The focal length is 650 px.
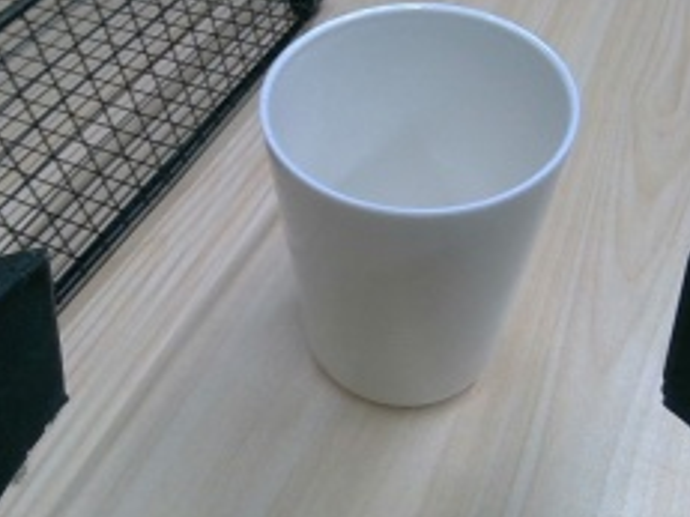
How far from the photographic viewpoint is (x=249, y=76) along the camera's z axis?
30.2cm

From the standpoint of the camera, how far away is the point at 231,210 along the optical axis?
0.262 m

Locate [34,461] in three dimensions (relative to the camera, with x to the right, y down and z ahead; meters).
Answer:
(-0.098, 0.064, 0.201)

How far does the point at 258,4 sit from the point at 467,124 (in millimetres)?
207

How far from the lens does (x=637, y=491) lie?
0.630 ft

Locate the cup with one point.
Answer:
(419, 195)

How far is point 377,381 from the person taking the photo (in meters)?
0.194

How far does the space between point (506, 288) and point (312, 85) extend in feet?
0.239

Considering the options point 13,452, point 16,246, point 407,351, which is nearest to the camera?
point 13,452

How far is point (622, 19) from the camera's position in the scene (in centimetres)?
33.0

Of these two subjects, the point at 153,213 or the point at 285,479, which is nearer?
the point at 285,479

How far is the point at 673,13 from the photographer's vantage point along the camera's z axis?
33.1 centimetres

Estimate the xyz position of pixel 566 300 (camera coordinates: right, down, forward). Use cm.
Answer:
(7.6, 1.4, 23.1)

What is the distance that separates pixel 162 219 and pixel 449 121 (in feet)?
0.421

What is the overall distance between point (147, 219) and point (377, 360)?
0.414ft

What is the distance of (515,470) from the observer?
0.196 m

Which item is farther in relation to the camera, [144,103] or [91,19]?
[91,19]

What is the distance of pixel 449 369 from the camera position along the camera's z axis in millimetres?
188
